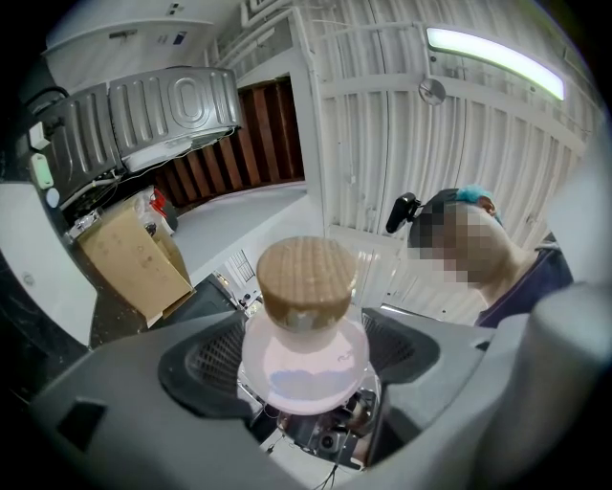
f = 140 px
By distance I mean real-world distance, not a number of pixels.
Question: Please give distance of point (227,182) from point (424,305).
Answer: 12.2 feet

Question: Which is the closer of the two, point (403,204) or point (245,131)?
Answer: point (403,204)

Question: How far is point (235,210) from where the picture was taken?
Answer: 5.4 feet

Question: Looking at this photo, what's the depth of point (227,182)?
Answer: 6.0 feet

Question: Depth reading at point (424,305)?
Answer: 6.5 feet

